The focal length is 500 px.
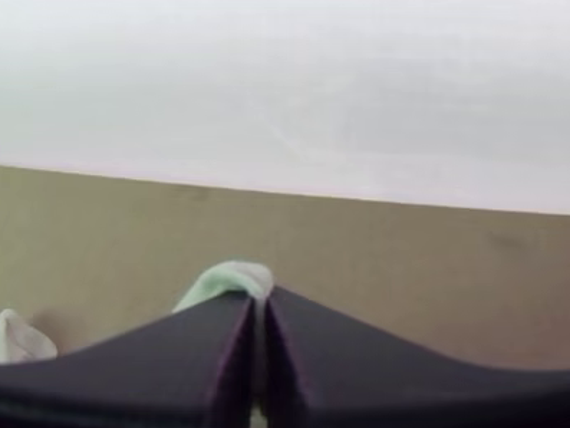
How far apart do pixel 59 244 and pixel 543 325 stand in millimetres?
440

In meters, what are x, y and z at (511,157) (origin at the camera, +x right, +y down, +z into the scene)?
(0.213, -0.049, 0.426)

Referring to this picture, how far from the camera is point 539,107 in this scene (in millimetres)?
388

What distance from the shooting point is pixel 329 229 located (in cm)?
43.9

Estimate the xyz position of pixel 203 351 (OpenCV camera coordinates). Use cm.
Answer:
(-1.1, 1.8, 6.4)

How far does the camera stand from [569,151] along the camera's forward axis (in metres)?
0.408

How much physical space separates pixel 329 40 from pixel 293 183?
15.8 centimetres

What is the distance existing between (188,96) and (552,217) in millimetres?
364

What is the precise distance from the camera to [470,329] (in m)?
0.351

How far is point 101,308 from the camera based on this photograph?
0.395 meters

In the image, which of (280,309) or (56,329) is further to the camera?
(56,329)

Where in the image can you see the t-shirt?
[231,277]

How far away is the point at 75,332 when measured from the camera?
37.8cm

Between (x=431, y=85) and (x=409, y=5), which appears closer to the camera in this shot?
(x=409, y=5)

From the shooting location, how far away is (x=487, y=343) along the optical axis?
13.37 inches

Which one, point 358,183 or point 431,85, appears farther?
point 358,183

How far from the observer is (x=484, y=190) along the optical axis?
45.5 centimetres

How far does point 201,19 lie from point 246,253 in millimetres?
206
